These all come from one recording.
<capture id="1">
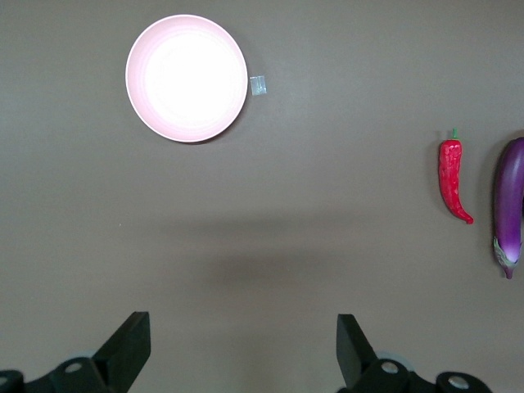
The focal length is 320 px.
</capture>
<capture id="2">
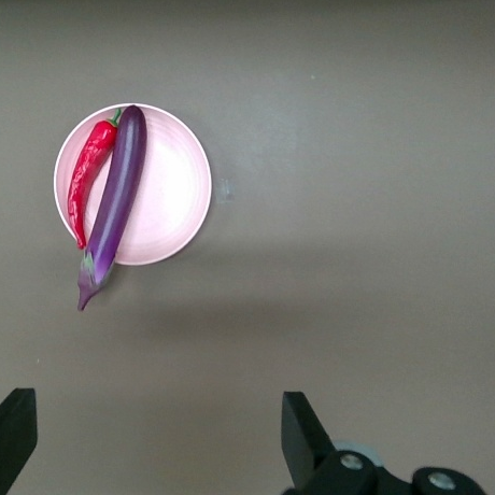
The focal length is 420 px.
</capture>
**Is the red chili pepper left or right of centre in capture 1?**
right

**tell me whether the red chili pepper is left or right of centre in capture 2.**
left

